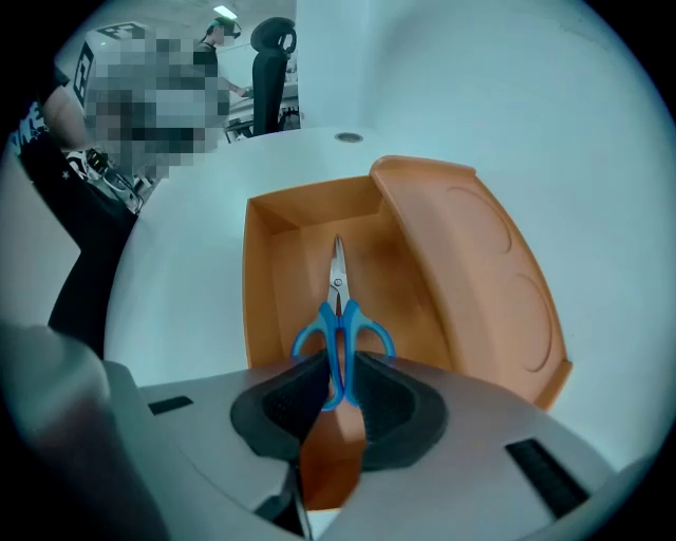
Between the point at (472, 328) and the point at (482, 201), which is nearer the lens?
The point at (472, 328).
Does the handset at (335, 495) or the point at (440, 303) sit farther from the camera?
Not in the image.
